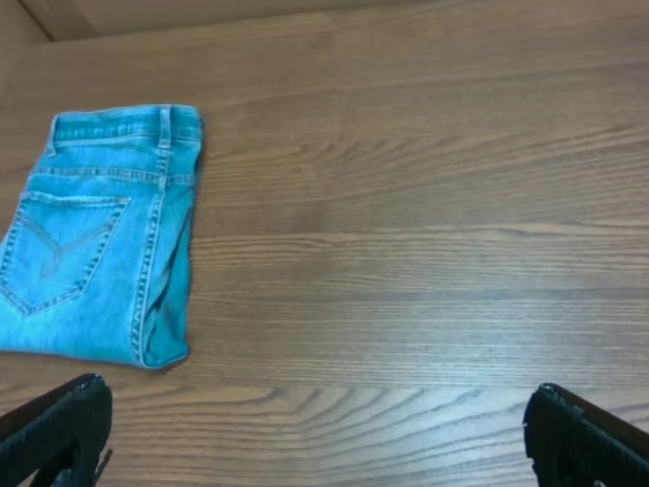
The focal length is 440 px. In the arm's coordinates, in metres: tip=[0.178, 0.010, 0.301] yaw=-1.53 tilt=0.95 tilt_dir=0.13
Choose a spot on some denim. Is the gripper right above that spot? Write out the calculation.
Denim: at (81, 295)
Going straight down, the gripper lands at: (362, 457)
Error right in the image: about -0.275 m
Error up in the image: about 0.143 m
Image right, in the arm's axes = (cos(yaw), sin(yaw)) = (cos(-1.53), sin(-1.53)) = (0.041, -0.999)
Image up, in the arm's axes = (-sin(yaw), cos(yaw)) = (0.999, 0.041)
Move = error right * image right + error up * image up = -0.275 * (0.041, -0.999) + 0.143 * (0.999, 0.041) = (0.132, 0.281) m
New position = tip + move = (0.178, 0.010) + (0.132, 0.281) = (0.310, 0.291) m
Length of the move = sqrt(0.132^2 + 0.281^2) = 0.310 m
Lined up (within 0.02 m)? 0.310 >= 0.02, so no
